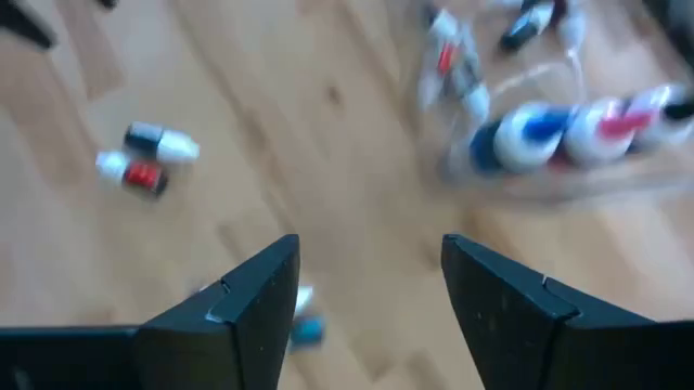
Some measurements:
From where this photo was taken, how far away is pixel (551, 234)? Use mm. Estimated at 274 mm.
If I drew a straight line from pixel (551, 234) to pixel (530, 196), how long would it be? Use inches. Close to 1.3 in.
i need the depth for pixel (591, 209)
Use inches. Somewhere near 11.0 in.
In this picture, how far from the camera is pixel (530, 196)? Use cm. Approximately 27.5 cm.
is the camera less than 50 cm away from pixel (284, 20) yes
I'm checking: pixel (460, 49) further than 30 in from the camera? no
